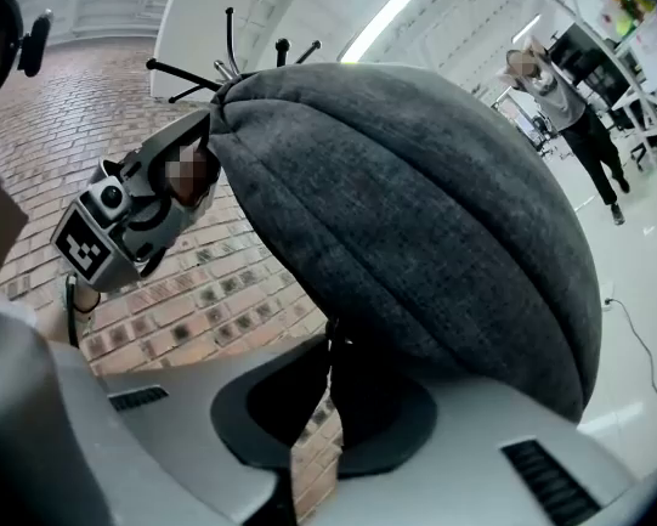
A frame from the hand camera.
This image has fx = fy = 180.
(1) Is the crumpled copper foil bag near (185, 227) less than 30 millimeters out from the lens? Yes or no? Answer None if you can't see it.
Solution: None
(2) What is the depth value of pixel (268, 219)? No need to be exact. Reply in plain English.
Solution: The depth is 88 millimeters.
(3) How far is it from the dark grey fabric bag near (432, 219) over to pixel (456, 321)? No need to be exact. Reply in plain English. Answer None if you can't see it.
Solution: ~38 millimeters
